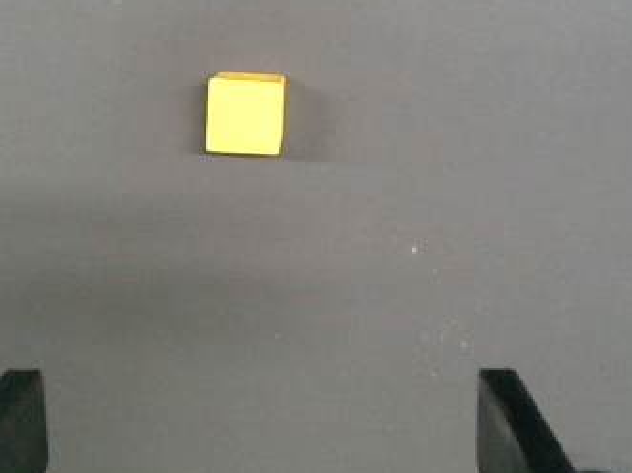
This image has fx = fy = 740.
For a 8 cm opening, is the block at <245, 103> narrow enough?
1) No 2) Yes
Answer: 2) Yes
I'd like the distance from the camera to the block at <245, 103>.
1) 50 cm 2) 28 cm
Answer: 1) 50 cm
